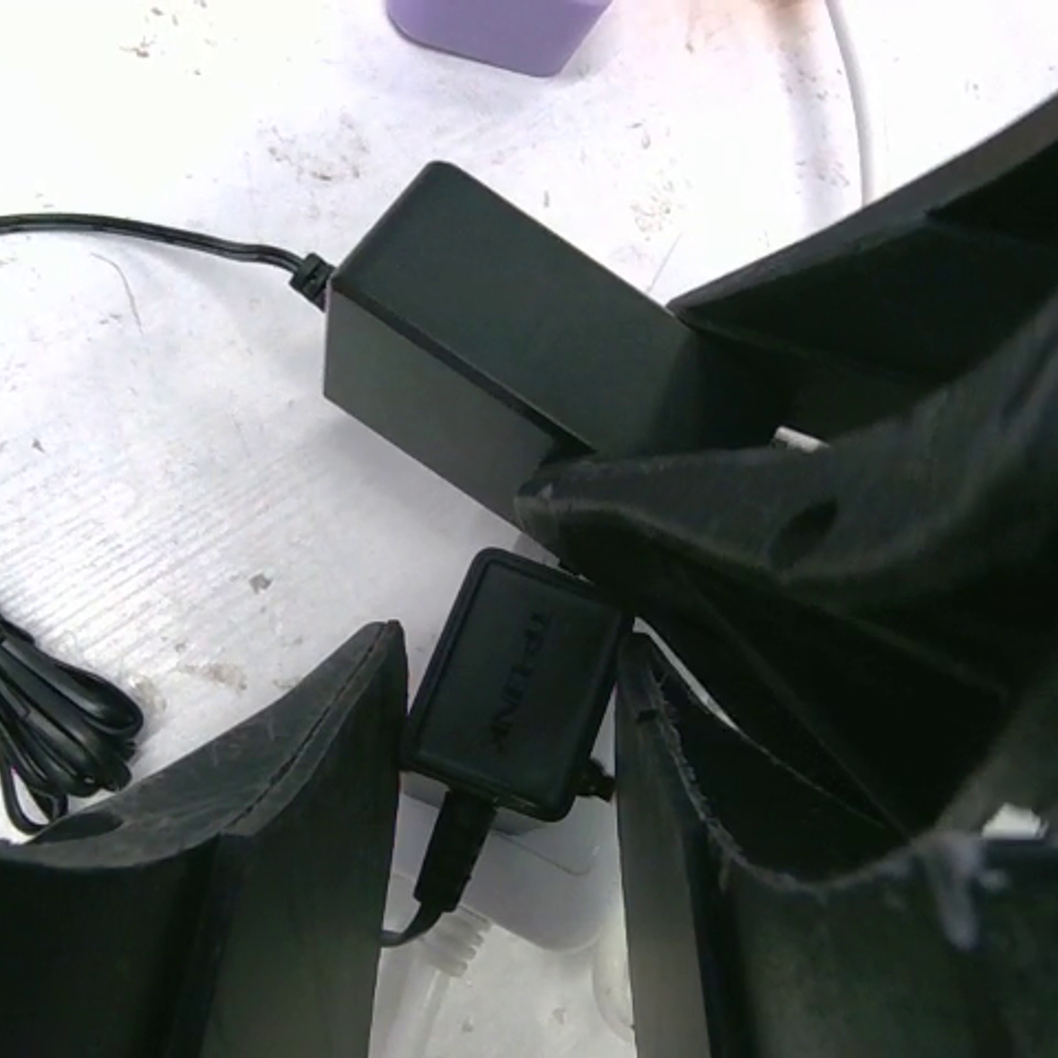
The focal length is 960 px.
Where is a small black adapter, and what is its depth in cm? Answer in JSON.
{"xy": [503, 721], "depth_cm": 13.4}
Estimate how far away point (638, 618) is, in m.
0.146
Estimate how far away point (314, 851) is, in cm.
8.7
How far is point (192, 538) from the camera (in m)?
0.200
